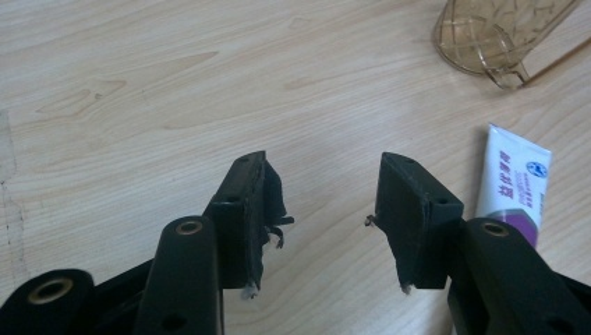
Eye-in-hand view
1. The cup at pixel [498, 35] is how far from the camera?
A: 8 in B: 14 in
A
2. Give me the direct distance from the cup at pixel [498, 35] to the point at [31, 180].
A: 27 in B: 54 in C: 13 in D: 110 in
C
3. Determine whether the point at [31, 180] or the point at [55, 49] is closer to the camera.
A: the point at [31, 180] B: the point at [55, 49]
A
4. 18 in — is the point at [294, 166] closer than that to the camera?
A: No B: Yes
B
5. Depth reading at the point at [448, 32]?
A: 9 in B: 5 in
A
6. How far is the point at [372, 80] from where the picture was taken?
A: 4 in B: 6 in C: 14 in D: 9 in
D
